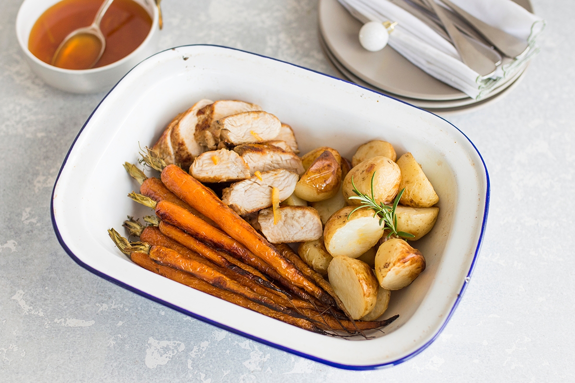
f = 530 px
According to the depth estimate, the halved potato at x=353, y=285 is 15.0in from the camera.
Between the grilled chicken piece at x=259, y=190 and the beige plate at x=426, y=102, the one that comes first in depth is the grilled chicken piece.
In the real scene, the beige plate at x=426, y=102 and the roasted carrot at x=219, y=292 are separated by 10.0in, point to point.
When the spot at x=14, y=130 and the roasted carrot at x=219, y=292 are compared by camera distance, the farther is the spot at x=14, y=130.
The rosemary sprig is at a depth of 15.4in.
